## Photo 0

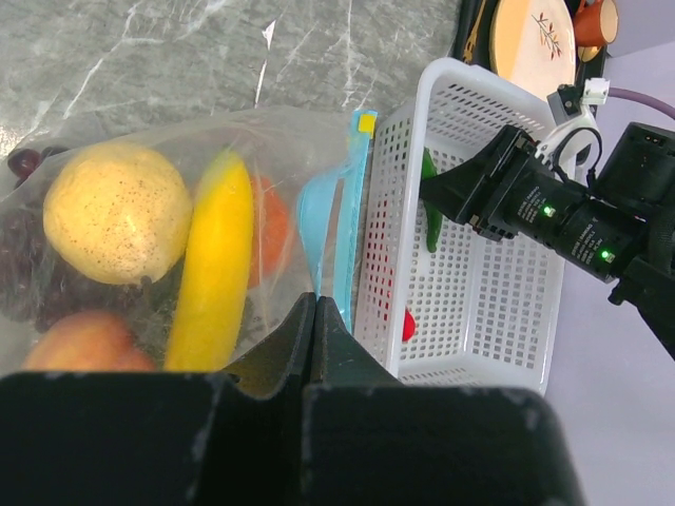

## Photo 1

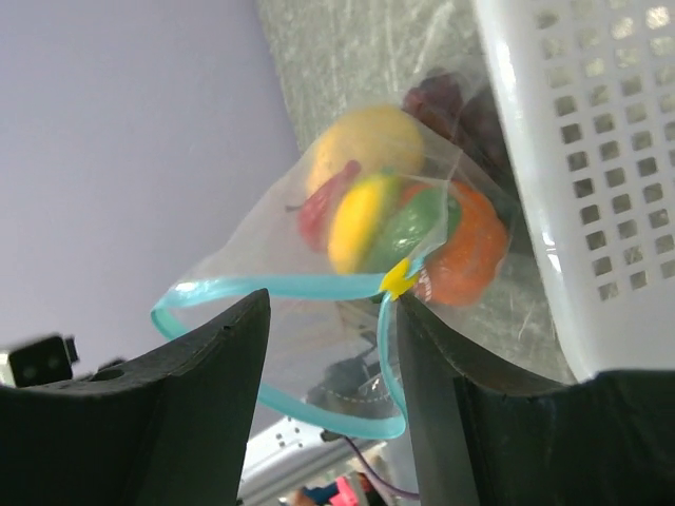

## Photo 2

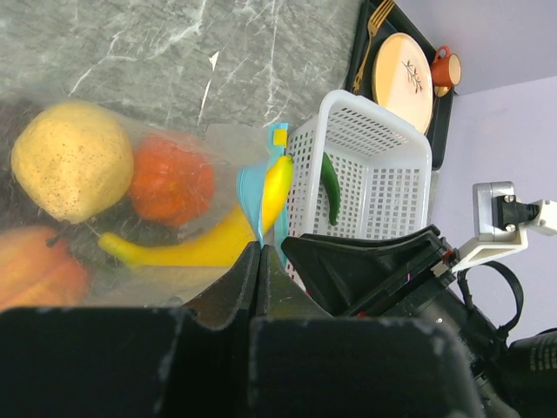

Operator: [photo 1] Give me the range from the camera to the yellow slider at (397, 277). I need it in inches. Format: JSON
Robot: {"estimate_in": 6.7}
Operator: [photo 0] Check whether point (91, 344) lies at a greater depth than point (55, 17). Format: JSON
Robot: {"estimate": false}
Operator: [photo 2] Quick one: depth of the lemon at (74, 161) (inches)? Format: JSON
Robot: {"estimate_in": 8.2}
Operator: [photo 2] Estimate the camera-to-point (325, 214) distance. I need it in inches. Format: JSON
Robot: {"estimate_in": 21.4}
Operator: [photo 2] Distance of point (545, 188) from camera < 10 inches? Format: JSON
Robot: {"estimate": false}
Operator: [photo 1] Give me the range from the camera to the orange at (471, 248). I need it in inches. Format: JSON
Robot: {"estimate_in": 9.5}
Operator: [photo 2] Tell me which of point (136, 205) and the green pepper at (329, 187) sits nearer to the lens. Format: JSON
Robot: {"estimate": "point (136, 205)"}
